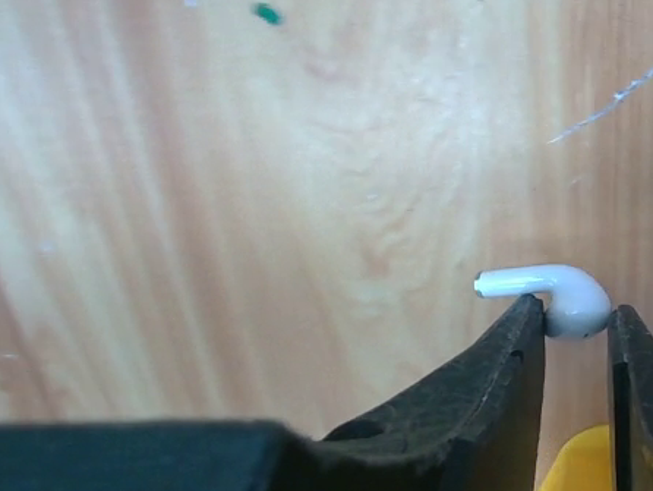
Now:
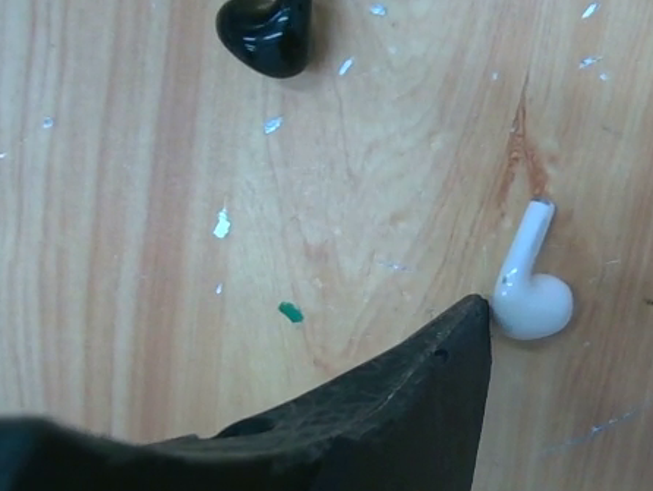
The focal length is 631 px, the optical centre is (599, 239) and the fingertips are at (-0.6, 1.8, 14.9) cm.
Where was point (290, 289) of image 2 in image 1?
out of view
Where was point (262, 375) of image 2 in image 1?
[260, 92]
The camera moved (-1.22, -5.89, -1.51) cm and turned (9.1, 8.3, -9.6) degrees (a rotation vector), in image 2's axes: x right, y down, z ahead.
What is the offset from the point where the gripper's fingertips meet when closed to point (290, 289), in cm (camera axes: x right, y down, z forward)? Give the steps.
In image 1: out of view, so can't triangulate
Estimated depth ~ 14.7 cm
Right of the camera = (x - centre x) * depth / focal length = (290 - 599) * 14.7 / 631 = -7.2 cm
Down from the camera = (y - centre y) * depth / focal length = (289 - 239) * 14.7 / 631 = 1.2 cm
Offset = (right, down, depth) - fingertips = (-7.2, 1.2, 14.7) - (-0.6, 1.8, 14.9) = (-6.6, -0.6, -0.2) cm
Between the fingers? no
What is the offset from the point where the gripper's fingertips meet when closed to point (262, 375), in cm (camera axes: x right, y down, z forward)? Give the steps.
In image 1: (260, 92)
Lens distortion: small
Corrected for the turn = (260, 92) rotated by (-9.1, -8.3, 9.6) degrees = (169, 121)
Shift in y = 121 - 375 = -254 px
Pixels from centre = 121 - 239 = -118 px
Depth = (focal length * move down - pixels from centre * move ahead) / shift = (631 * (-5.89) - (-118) * (-1.51)) / (-254) = (-3716.59 - 178.18) / (-254) = -3894.77 / (-254) = 15.3 cm
Right of the camera = (x - centre x) * depth / focal length = (262 - 599) * 15.3 / 631 = -8.2 cm
Down from the camera = (y - centre y) * depth / focal length = (375 - 239) * 15.3 / 631 = 3.3 cm
Offset = (right, down, depth) - fingertips = (-8.2, 3.3, 15.3) - (-0.6, 1.8, 14.9) = (-7.6, 1.5, 0.4) cm
Between the fingers? no
